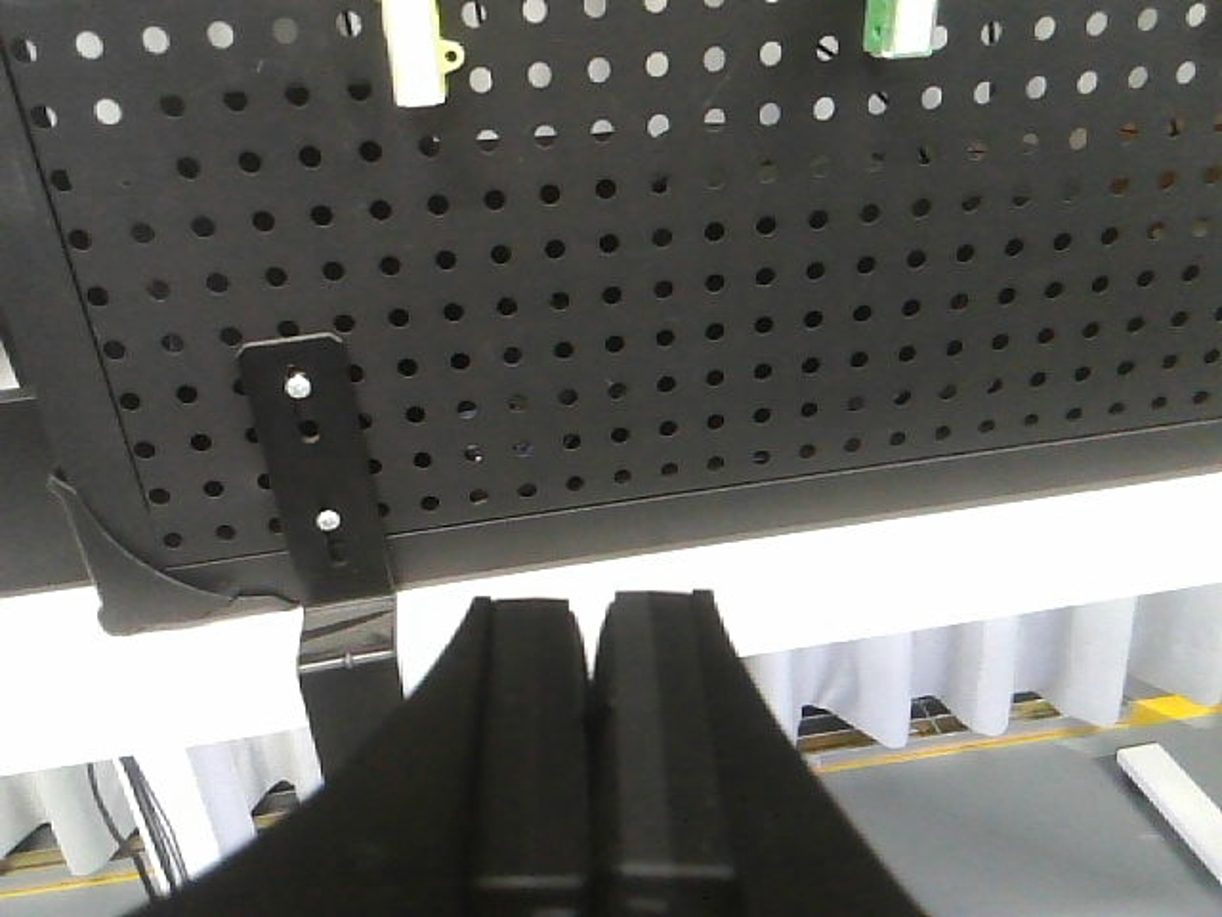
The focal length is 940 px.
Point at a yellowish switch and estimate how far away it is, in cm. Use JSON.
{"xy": [415, 48], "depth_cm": 23.1}
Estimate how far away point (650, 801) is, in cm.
7.6
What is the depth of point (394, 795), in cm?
7.4
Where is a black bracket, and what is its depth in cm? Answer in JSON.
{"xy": [319, 478], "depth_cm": 29.5}
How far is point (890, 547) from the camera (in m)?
0.335
